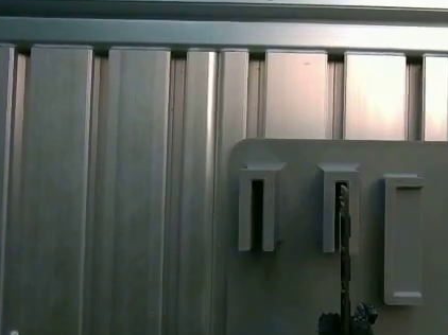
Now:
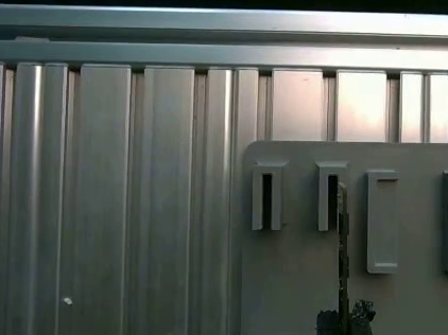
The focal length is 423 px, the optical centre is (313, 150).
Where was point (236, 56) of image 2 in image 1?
[221, 35]
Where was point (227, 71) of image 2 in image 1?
[211, 53]
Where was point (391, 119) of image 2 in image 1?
[411, 112]
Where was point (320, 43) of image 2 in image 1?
[324, 20]
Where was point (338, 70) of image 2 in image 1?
[346, 52]
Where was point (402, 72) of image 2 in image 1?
[425, 55]
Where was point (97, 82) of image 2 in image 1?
[50, 66]
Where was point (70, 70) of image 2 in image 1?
[19, 52]
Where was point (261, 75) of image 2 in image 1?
[252, 59]
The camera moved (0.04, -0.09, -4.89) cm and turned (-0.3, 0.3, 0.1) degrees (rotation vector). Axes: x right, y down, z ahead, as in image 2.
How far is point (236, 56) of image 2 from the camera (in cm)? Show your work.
Same point in image 1: (221, 35)
Lens distortion: small
Without the rotation = (221, 35) rotated by (0.3, -0.3, -0.1) degrees = (218, 33)
Disparity in y = 33 − 56 = -23 px
Pixels from centre = 33 − 150 = -117 px
Depth = (focal length × move down − pixels from centre × move ahead) / disparity = (423 × (-0.09) − (-117) × (-4.89)) / (-23) = (-38.07 − 572.13) / (-23) = -610.2 / (-23) = 26.5 cm
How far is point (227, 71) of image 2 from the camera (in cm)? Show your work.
Same point in image 1: (211, 53)
Lens distortion: small
Without the rotation = (211, 53) rotated by (0.3, -0.3, -0.1) degrees = (208, 51)
Disparity in y = 51 − 71 = -20 px
Pixels from centre = 51 − 150 = -99 px
Depth = (focal length × move down − pixels from centre × move ahead) / disparity = (423 × (-0.09) − (-99) × (-4.89)) / (-20) = (-38.07 − 484.11) / (-20) = -522.18 / (-20) = 26.1 cm
